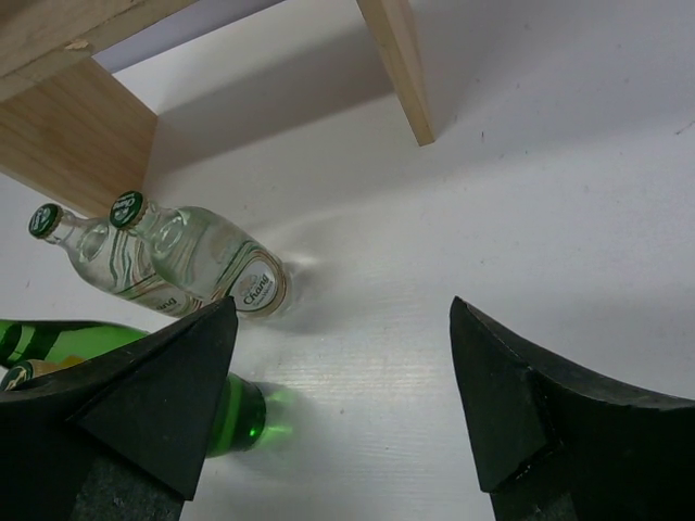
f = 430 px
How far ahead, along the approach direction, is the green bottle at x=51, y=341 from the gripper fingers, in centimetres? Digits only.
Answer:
7
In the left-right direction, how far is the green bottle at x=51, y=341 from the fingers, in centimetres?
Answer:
22 left
